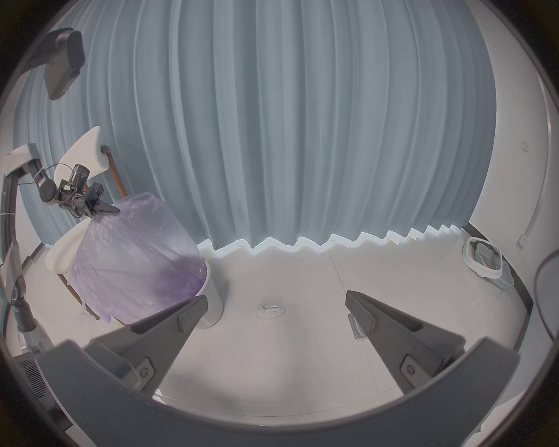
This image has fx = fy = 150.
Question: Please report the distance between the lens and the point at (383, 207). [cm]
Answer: 71.4 cm

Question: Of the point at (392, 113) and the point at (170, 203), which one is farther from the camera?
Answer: The point at (170, 203)

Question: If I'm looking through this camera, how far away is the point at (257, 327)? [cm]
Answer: 50.7 cm

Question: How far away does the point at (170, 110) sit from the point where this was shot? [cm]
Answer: 47.1 cm

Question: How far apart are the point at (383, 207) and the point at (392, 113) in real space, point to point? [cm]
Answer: 47.0 cm

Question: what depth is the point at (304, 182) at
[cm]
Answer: 65.1 cm

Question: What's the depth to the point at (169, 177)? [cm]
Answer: 60.4 cm

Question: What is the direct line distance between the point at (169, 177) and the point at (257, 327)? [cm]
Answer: 76.5 cm

